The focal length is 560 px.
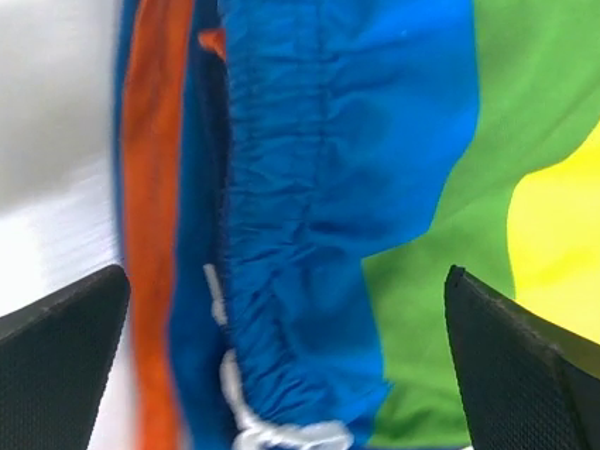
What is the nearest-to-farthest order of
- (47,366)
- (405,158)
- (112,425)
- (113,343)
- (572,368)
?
(572,368)
(47,366)
(113,343)
(405,158)
(112,425)

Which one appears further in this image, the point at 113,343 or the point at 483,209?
the point at 483,209

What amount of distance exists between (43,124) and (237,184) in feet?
0.201

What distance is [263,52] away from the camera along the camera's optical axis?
146 millimetres

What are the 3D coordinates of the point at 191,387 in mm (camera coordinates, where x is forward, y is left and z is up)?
(194, 38, -56)

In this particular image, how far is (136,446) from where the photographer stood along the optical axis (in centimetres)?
21.2

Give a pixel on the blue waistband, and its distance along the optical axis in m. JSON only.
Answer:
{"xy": [335, 126], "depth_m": 0.157}

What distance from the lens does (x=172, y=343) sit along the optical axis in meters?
0.188

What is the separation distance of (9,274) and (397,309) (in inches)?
5.01

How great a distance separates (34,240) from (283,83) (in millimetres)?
92

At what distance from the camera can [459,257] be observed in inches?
8.21

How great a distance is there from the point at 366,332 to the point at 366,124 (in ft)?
0.236

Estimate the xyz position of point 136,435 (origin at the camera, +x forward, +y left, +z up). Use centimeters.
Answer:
(21.0, 6.2, -7.9)

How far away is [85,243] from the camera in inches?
7.12

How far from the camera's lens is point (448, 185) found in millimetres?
185

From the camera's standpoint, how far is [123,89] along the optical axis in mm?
163

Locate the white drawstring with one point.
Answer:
(277, 443)

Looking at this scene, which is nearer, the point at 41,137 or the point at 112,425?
the point at 41,137

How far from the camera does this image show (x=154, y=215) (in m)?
0.174
